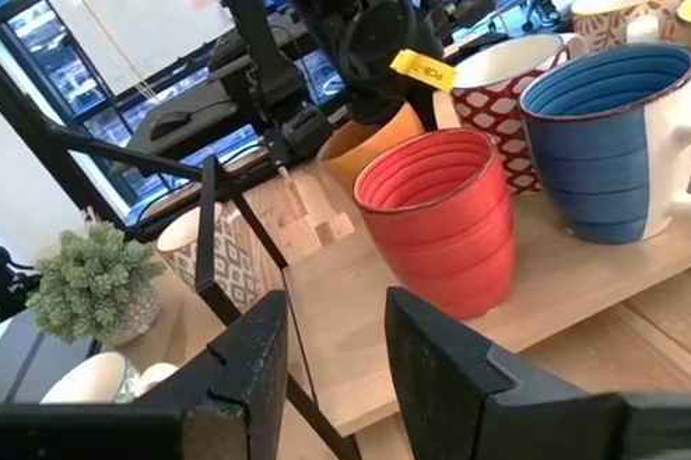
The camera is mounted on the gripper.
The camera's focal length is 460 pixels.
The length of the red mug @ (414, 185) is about 4.9 in.
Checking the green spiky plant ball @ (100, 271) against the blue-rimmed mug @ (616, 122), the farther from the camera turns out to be the green spiky plant ball.
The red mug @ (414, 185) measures 3.1 in across.
